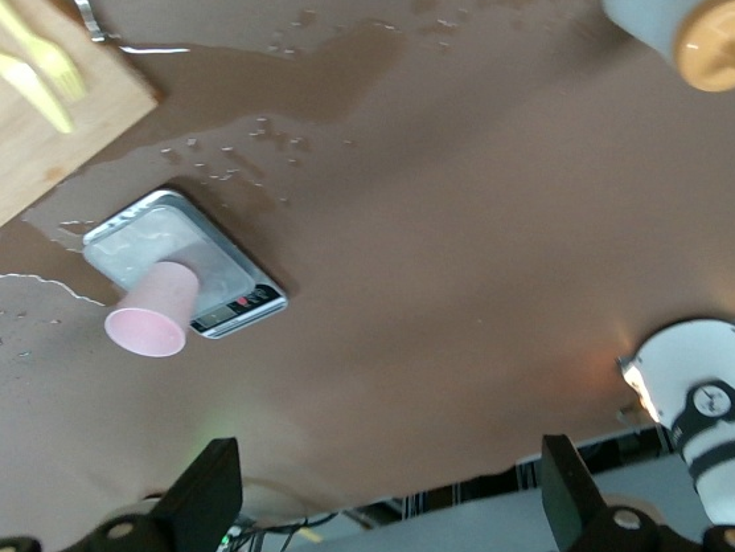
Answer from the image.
In the left-right direction, the pink cup is displaced from the claw by 10.4 inches to the left.
The scene depth at the pink cup is 20.1 inches.
